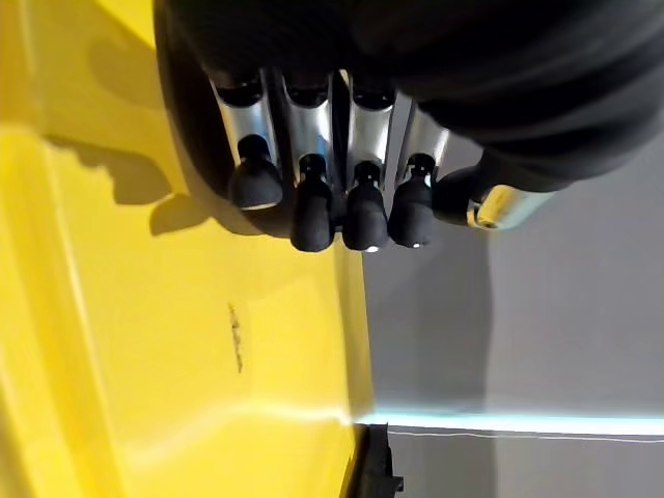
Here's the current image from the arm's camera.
**Question:** Let me know the depth of the surface at (204, 197).
A: 4 centimeters B: 16 centimeters C: 34 centimeters D: 8 centimeters
**Answer:** B

**Question:** the surface at (341, 76) vs the surface at (212, 228), which is further away
A: the surface at (341, 76) B: the surface at (212, 228)
**Answer:** B

**Question:** Could you estimate how far the surface at (25, 44) is from the camera?
A: 6 centimeters B: 9 centimeters C: 4 centimeters
**Answer:** B

**Question:** How much distance lies between the surface at (154, 365) and the surface at (212, 228), point to point?
A: 7 centimeters B: 10 centimeters
**Answer:** A

**Question:** What depth does the camera see the surface at (323, 196) at?
A: 11 centimeters B: 5 centimeters C: 2 centimeters D: 23 centimeters
**Answer:** A

